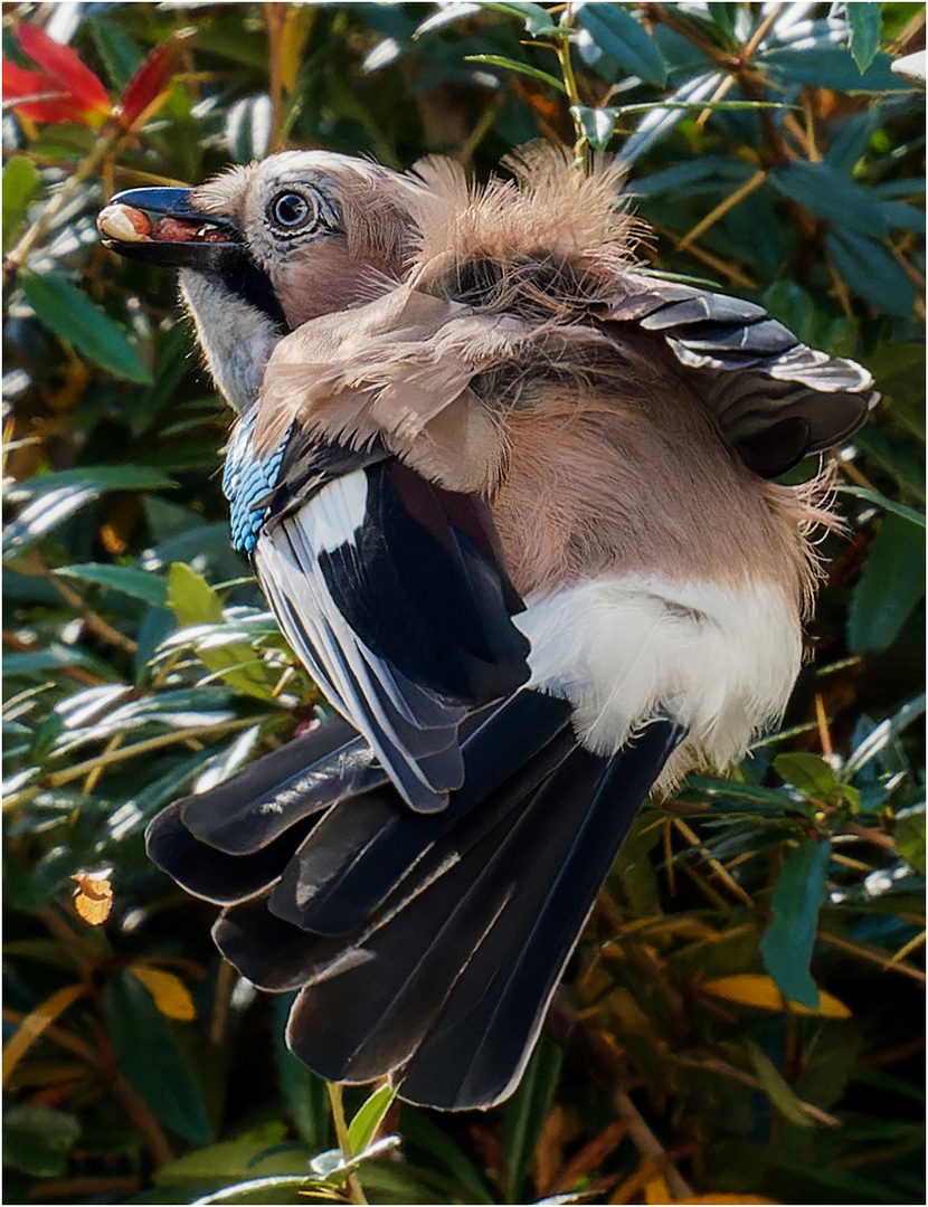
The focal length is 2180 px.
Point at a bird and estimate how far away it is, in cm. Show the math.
Pixel: (474, 577)
Opposite edges: (438, 1105), (518, 150)
Span in pixels = √((518 - 438)² + (1105 - 150)²) = 958 px
Physical span ≈ 23.9 cm
Distance = focal length × physical span / span in pixels = 2180 × 23.9 / 958 = 54.4 cm
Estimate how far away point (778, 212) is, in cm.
72.8
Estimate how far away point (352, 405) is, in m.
0.542
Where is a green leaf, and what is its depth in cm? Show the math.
Pixel: (796, 920)
Opposite edges: (788, 996), (805, 838)
Span in pixels = √((805 - 788)² + (996 - 838)²) = 159 px
Physical span ≈ 4.4 cm
Distance = focal length × physical span / span in pixels = 2180 × 4.4 / 159 = 60.3 cm
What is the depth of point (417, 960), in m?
0.510
